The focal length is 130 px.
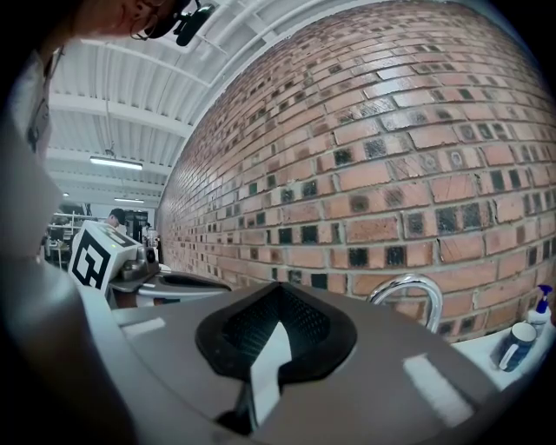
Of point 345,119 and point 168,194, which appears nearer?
point 345,119

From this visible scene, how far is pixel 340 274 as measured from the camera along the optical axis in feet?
0.929

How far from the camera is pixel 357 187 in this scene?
26.9cm

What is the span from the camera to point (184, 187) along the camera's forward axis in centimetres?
121.7

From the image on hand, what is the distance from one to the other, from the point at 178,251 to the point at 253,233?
4.608ft

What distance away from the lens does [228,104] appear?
2.464 ft

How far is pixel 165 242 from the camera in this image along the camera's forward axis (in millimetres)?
2207

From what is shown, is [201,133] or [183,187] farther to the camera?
[183,187]

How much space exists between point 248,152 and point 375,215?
1.710ft

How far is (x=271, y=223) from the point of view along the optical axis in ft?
1.375

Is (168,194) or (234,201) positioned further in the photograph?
(168,194)

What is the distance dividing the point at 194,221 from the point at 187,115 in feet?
6.186

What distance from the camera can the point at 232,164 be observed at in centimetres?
59.3

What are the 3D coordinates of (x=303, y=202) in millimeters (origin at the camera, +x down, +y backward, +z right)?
(-49, -352, 65)

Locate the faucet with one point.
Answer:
[408,279]

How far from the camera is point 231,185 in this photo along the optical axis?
58.4cm

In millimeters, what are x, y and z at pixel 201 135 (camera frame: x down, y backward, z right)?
(-828, -1041, -761)

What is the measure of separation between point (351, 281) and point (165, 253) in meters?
3.341
